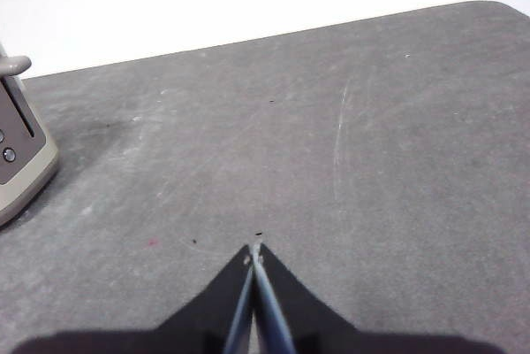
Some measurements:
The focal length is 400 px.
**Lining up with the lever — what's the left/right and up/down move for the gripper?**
left 215 mm, up 36 mm

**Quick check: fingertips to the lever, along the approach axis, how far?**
258 mm

